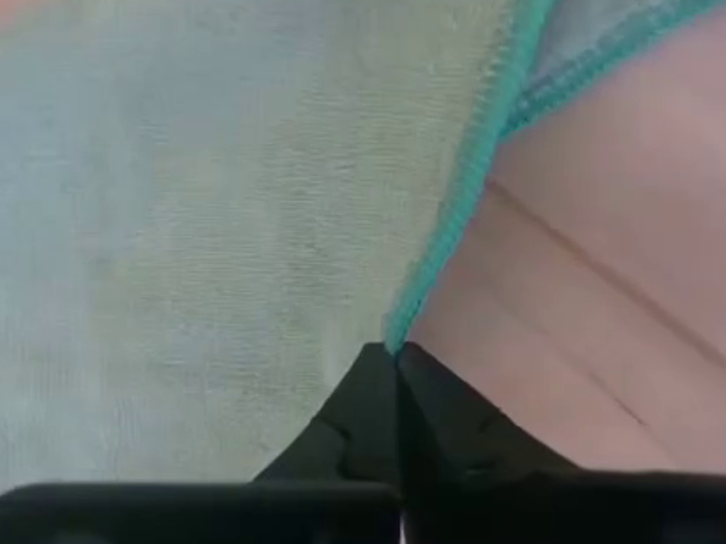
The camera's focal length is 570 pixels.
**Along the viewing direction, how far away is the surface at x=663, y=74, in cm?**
approx. 11.3 centimetres

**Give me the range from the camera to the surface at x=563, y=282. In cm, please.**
approx. 12.8 centimetres

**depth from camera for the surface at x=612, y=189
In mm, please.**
approx. 121 millimetres

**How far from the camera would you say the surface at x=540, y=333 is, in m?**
approx. 0.133 metres

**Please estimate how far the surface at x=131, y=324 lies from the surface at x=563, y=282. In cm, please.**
approx. 11.2 centimetres

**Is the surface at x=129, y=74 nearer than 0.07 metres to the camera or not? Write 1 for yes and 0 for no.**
0

